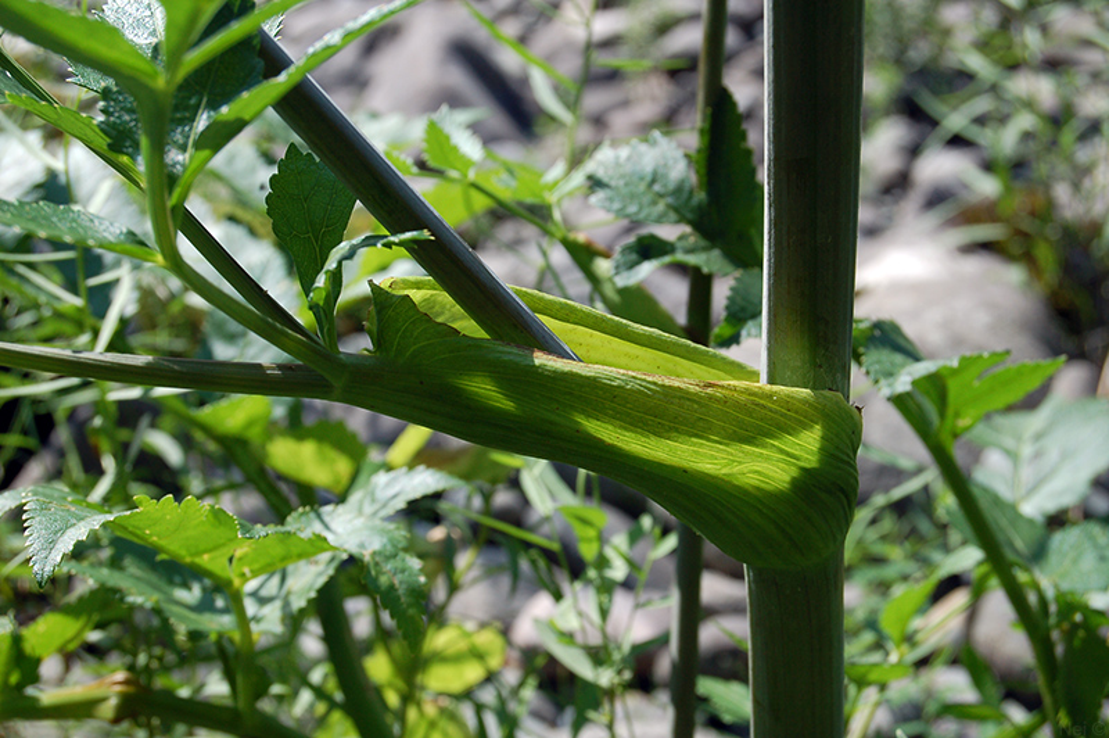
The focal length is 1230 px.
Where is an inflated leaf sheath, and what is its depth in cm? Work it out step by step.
Pixel: (631, 430)
Edge pixels: (365, 359), (851, 497)
Apparent span = sqrt((851 - 365)^2 + (497 - 359)^2) = 505 px
True span: about 10.2 cm
Distance from the camera = focal length * true span / apparent span = 1230 * 10.2 / 505 = 24.8 cm
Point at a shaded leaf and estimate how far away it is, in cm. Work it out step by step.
Pixel: (729, 185)
Edge pixels: (720, 89), (742, 267)
Apparent span = sqrt((742 - 720)^2 + (267 - 89)^2) = 179 px
True span: about 5.1 cm
Distance from the camera = focal length * true span / apparent span = 1230 * 5.1 / 179 = 35.0 cm
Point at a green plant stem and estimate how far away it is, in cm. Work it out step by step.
Pixel: (405, 212)
Edge pixels: (261, 35), (563, 357)
Apparent span = sqrt((563 - 261)^2 + (357 - 35)^2) = 441 px
True span: about 8.7 cm
Distance from the camera = focal length * true span / apparent span = 1230 * 8.7 / 441 = 24.3 cm
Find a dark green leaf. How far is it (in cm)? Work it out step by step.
Pixel: (212, 538)
Edge pixels: (115, 519), (332, 550)
Apparent span = sqrt((332 - 115)^2 + (550 - 519)^2) = 219 px
True span: about 5.4 cm
Distance from the camera = focal length * true span / apparent span = 1230 * 5.4 / 219 = 30.3 cm
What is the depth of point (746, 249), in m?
0.350
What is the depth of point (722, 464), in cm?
25.3
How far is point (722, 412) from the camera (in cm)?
24.8
